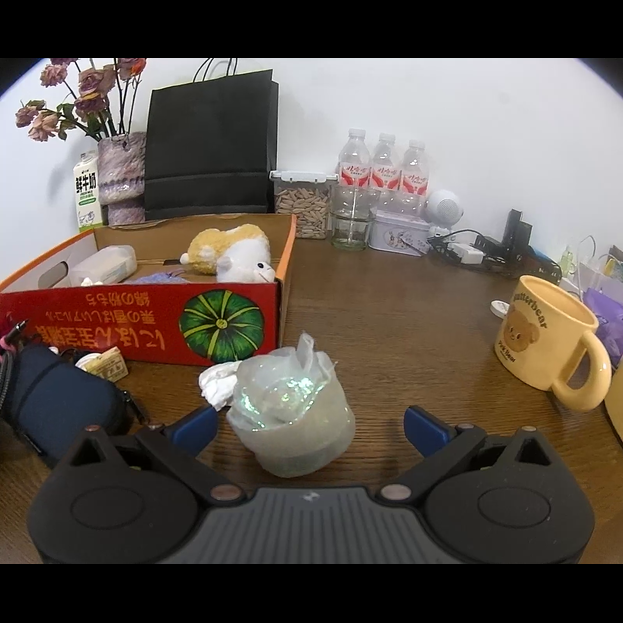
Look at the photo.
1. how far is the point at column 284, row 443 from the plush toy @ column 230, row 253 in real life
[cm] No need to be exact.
roughly 23 cm
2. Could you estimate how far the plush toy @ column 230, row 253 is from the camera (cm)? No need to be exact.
Somewhere near 29 cm.
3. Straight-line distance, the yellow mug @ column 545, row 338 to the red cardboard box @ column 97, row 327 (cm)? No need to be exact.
I get 37 cm.
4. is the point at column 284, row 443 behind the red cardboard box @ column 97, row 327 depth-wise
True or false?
false
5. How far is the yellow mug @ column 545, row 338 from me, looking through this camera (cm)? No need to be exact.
It's about 19 cm away.
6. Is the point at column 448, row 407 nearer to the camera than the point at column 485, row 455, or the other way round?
Going with the point at column 485, row 455.
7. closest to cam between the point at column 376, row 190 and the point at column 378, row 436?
The point at column 378, row 436.
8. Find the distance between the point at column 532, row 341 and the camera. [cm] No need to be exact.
Approximately 20 cm.
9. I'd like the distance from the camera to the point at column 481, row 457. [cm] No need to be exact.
I'd say 8 cm.
